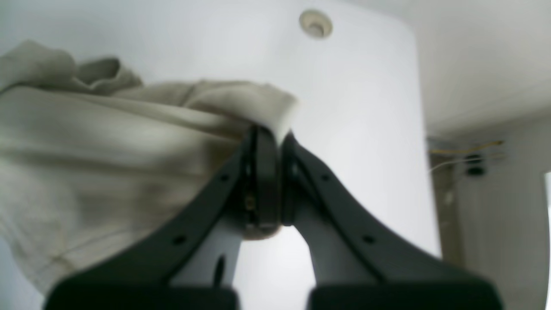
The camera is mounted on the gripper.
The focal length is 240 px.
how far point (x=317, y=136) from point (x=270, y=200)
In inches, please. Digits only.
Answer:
11
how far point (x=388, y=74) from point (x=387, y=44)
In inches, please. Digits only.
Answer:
3
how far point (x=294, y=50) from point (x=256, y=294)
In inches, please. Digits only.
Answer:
14
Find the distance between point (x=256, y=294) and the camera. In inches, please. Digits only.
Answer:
12
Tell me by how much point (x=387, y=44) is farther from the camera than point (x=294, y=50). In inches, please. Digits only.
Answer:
3
